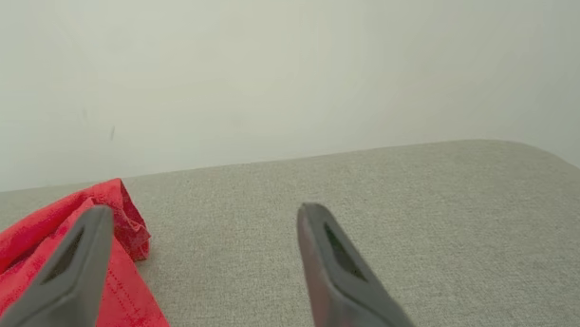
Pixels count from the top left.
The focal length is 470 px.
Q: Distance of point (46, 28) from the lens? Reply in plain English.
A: It's roughly 58.4 cm from the lens.
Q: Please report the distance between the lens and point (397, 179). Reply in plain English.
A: Depth: 44.4 cm.
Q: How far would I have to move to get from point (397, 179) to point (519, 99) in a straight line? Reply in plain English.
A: Estimated: 36.1 cm.
